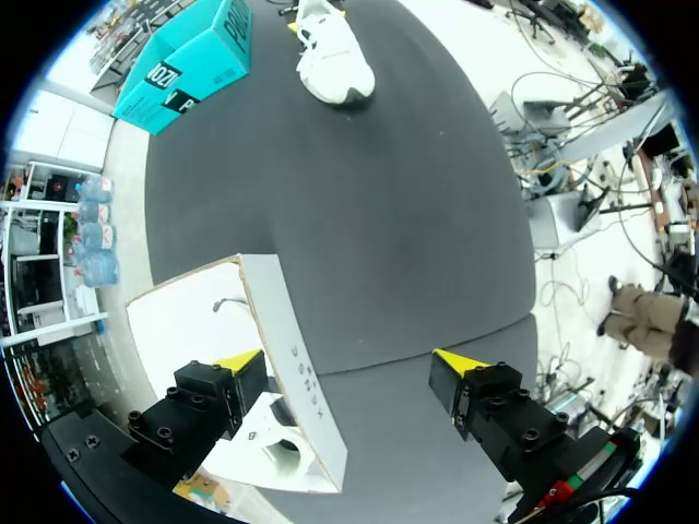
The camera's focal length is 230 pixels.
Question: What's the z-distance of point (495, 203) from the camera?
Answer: 11.3 in

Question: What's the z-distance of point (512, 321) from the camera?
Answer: 11.6 in

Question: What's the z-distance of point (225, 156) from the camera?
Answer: 12.6 in

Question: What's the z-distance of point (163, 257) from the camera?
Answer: 13.5 in

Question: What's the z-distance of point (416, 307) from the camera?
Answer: 12.0 in

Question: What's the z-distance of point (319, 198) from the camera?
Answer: 12.2 in

